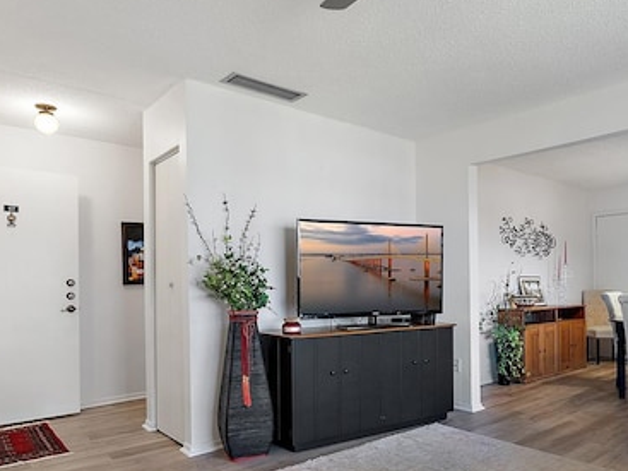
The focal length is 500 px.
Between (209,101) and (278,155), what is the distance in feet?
1.99

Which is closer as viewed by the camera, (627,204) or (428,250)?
(428,250)

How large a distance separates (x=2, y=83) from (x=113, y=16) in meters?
1.49

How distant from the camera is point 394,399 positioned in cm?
367

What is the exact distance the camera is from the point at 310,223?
3789mm

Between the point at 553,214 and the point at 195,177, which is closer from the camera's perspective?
the point at 195,177

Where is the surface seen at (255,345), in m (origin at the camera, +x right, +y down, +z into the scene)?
(-0.37, 0.74, 3.36)

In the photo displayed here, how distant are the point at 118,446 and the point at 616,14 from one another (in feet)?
13.3

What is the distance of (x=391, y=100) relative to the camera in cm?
378

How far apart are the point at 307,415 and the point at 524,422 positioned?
177cm

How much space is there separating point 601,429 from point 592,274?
4.19 metres

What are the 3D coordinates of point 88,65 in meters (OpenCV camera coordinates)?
(-1.35, -1.01, 3.43)

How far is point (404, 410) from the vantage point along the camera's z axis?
146 inches

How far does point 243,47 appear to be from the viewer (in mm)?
3079

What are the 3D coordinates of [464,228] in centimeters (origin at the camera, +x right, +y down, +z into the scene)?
(135, -6, 431)

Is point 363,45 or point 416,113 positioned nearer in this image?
point 363,45

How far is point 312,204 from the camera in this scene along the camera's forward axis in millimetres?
4119

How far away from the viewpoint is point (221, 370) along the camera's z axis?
11.5 feet

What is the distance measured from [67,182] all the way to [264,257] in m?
2.10

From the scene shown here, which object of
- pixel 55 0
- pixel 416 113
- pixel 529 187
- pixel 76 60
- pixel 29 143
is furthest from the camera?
pixel 529 187

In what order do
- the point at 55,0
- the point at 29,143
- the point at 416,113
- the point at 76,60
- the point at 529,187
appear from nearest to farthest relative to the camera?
1. the point at 55,0
2. the point at 76,60
3. the point at 416,113
4. the point at 29,143
5. the point at 529,187

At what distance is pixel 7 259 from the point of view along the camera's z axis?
450 centimetres

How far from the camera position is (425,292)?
410 centimetres
